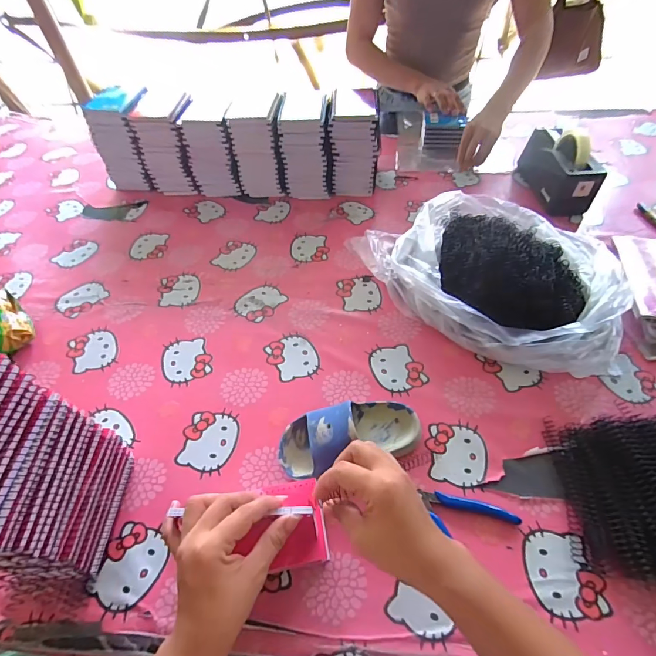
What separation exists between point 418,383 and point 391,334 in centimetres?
9.3

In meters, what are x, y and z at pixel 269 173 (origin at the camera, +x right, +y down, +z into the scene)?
(-0.126, -0.331, 0.825)

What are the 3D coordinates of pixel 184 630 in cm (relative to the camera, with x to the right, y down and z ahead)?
(-10.4, 22.0, 27.9)

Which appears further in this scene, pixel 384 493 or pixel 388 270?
pixel 388 270

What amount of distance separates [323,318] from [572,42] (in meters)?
1.551

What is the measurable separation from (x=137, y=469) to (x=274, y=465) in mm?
174

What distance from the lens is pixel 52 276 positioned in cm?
72.6

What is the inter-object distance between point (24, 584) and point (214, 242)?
23.12 inches

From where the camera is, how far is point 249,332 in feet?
2.024

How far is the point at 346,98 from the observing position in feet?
5.214

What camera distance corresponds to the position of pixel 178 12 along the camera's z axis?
6.976 feet

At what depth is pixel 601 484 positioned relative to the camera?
434mm

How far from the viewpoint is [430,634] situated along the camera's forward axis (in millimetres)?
373

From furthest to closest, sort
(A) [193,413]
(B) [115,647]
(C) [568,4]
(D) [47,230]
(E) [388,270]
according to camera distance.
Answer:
(C) [568,4] > (D) [47,230] > (E) [388,270] > (A) [193,413] > (B) [115,647]

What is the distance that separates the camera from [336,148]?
2.509 feet

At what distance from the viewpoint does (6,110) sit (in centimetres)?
163.4

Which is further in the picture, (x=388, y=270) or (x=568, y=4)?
(x=568, y=4)

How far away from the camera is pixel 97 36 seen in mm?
1283

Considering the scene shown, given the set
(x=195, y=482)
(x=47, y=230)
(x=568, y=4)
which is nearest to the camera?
(x=195, y=482)

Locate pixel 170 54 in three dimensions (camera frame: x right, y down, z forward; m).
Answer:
(-0.579, -1.005, 1.411)

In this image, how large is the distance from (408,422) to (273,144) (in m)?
0.600

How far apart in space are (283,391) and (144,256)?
1.389 ft

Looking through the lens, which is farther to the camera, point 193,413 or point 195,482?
point 193,413
